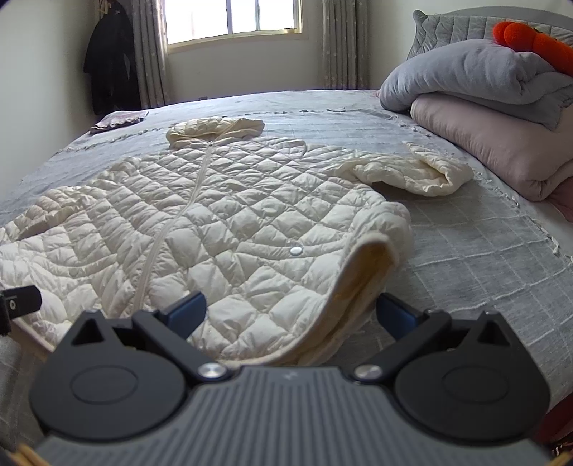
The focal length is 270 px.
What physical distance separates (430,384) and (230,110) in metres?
1.158

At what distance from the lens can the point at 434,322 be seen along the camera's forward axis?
75 mm

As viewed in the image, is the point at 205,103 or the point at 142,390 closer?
the point at 142,390

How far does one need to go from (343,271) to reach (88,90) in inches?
106.39

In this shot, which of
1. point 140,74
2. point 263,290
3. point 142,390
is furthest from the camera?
point 140,74

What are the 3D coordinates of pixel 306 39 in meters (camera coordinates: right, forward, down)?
(0.163, 2.073, -1.835)

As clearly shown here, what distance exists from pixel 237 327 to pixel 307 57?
265.2cm

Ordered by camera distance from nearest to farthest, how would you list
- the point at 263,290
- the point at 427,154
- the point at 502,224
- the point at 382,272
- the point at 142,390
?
1. the point at 142,390
2. the point at 382,272
3. the point at 263,290
4. the point at 502,224
5. the point at 427,154

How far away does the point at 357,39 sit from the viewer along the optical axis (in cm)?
202.5

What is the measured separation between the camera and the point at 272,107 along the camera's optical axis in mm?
1020

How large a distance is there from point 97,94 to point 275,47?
1.718 meters

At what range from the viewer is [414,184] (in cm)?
36.7

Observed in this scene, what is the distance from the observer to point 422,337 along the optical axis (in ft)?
0.226

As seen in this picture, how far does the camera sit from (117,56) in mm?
1581

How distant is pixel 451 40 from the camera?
39.43 inches

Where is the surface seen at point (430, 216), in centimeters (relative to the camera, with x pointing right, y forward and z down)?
(20.4, 34.9, -2.2)

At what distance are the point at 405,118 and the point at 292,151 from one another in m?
0.651

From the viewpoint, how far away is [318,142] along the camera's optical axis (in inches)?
24.54

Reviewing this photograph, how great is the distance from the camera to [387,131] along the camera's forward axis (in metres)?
0.712

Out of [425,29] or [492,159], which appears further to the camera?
[425,29]

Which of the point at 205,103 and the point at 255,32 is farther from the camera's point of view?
the point at 255,32

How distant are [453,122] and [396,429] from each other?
78.7 centimetres

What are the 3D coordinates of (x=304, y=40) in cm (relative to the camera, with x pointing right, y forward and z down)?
(14.2, 207.2, -182.8)
